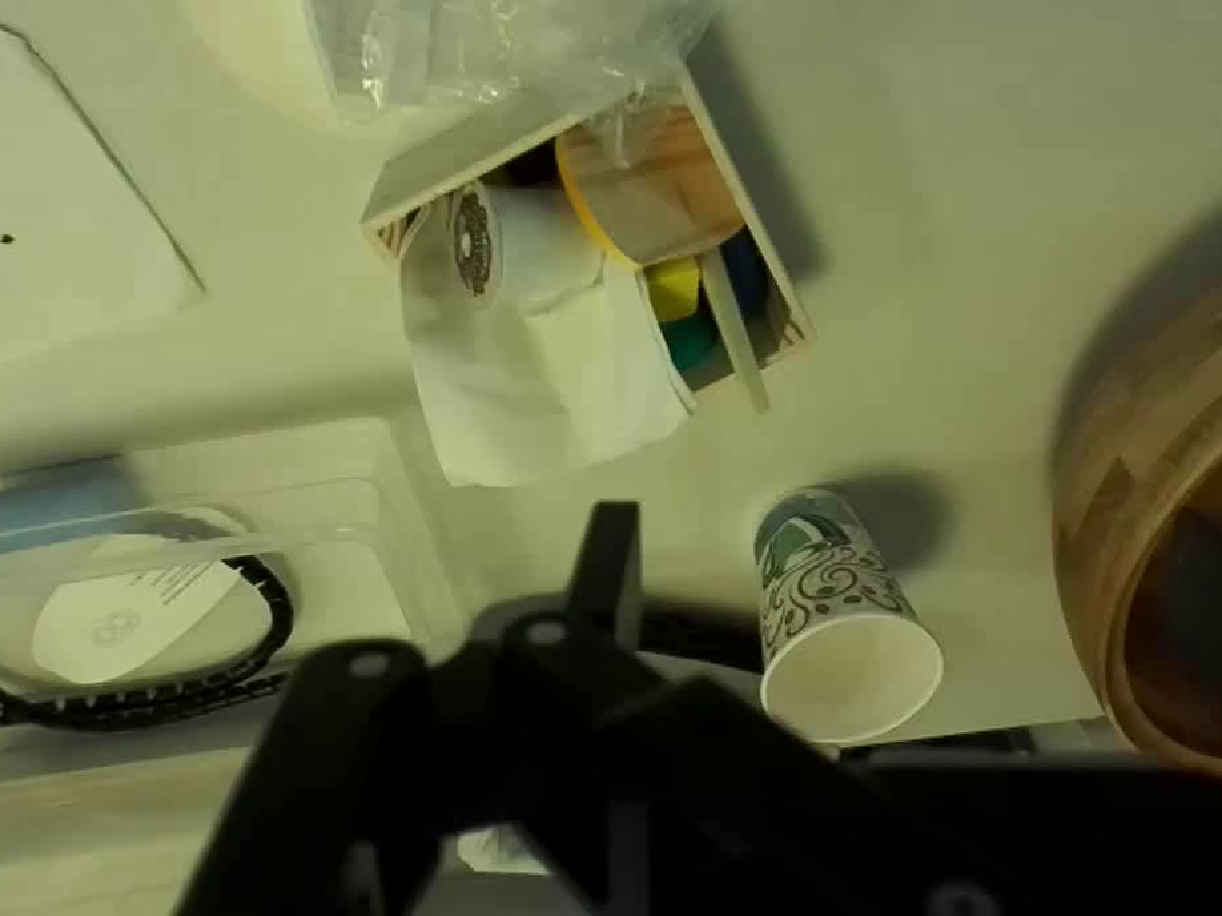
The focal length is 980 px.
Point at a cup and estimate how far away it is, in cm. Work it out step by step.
Pixel: (853, 665)
Opposite edges: (758, 529), (886, 732)
Span in pixels = √((886 − 758)² + (732 − 529)²) = 240 px
Physical span ≈ 12.2 cm
Distance = focal length × physical span / span in pixels = 980 × 12.2 / 240 = 49.8 cm
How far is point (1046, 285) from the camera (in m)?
0.480
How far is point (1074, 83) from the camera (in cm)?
42.0
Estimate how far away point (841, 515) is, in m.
0.521
